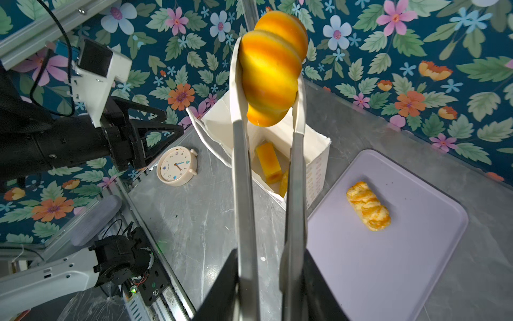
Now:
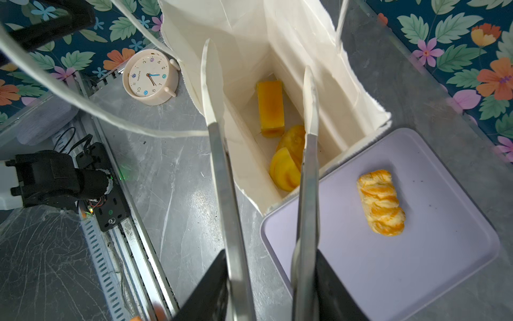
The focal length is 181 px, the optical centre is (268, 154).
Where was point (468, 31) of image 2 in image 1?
[376, 85]
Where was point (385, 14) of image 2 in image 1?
[327, 86]
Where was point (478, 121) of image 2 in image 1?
[412, 132]
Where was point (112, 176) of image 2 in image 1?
[152, 251]
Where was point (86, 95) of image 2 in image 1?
[126, 193]
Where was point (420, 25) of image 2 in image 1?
[349, 87]
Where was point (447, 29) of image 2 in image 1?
[364, 86]
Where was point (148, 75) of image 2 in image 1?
[175, 164]
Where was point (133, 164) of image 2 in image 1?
[168, 236]
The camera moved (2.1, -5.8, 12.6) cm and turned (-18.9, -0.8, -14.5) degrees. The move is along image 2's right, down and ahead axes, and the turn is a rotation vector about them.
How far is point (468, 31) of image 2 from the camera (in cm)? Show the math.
In image 1: (376, 85)
Lens distortion: small, but non-square pixels can throw off triangulation
Estimated depth ≈ 32.2 cm
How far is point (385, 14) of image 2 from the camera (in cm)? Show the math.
In image 1: (327, 86)
Lens distortion: small, but non-square pixels can throw off triangulation
Estimated depth ≈ 43.4 cm
